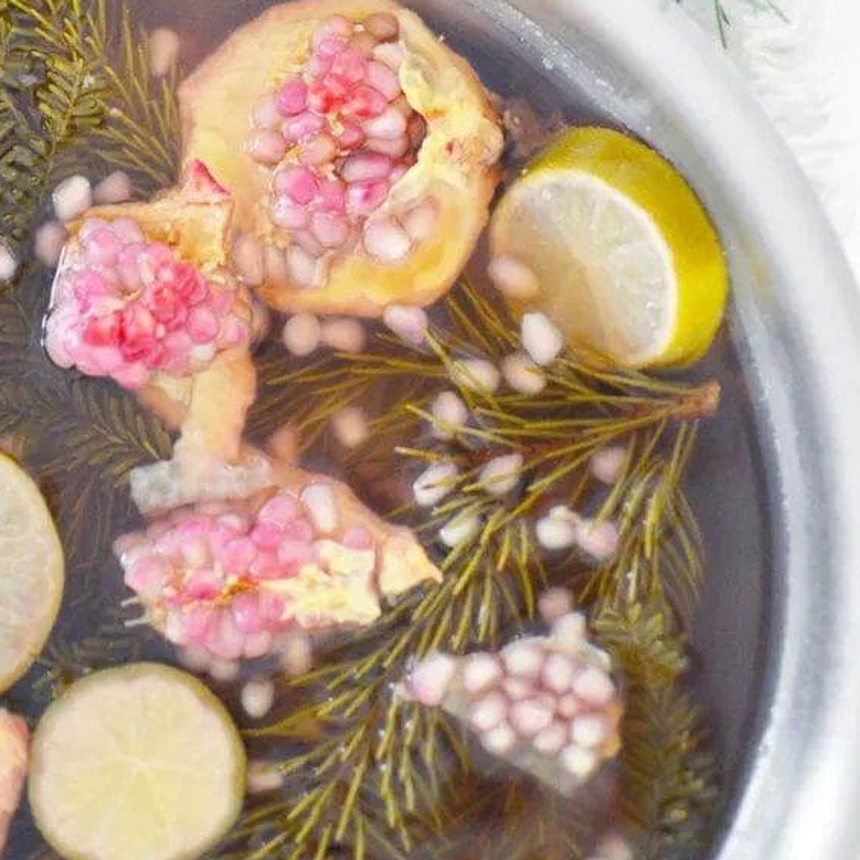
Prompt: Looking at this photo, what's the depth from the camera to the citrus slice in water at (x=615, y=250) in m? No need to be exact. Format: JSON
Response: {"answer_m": 0.54}

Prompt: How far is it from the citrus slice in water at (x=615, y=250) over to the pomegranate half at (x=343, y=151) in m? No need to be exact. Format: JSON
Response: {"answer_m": 0.07}

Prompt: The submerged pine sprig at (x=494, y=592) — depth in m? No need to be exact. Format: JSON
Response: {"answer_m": 0.54}

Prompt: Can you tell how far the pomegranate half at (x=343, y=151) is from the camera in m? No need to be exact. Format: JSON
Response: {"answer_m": 0.55}

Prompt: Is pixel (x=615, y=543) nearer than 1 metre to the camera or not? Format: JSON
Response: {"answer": true}

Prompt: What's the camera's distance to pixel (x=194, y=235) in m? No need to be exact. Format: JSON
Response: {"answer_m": 0.54}

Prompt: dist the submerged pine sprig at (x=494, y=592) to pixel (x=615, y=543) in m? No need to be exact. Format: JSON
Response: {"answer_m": 0.03}

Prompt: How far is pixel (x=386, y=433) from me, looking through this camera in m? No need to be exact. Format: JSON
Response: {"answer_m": 0.55}

